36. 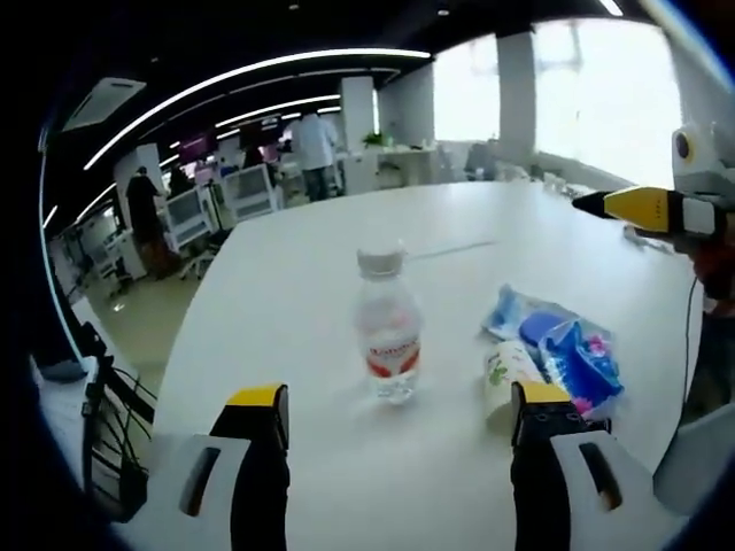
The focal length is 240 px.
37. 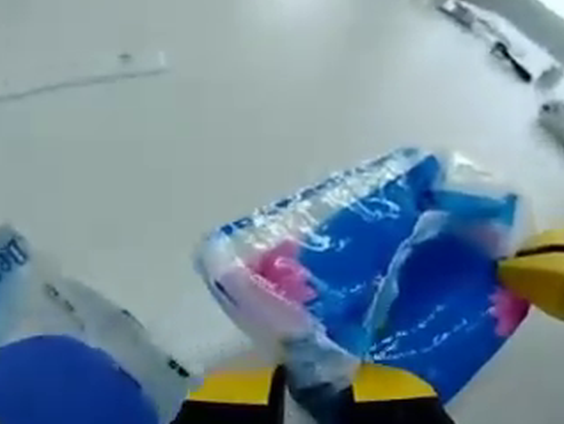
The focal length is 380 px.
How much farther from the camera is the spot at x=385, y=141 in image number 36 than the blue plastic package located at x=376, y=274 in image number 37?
113.7 inches.

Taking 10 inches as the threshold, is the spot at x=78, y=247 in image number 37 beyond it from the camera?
No.

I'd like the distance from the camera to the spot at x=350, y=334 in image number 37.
4.5 inches.

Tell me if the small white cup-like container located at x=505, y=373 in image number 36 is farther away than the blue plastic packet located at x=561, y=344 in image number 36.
No.

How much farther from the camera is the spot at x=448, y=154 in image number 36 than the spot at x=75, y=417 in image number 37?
113.2 inches.

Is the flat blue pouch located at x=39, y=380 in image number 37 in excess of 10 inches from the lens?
No.

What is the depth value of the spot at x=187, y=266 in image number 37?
8.9 inches.

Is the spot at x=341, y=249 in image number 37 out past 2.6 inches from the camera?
Yes.

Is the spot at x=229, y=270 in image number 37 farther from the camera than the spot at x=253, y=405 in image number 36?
Yes.

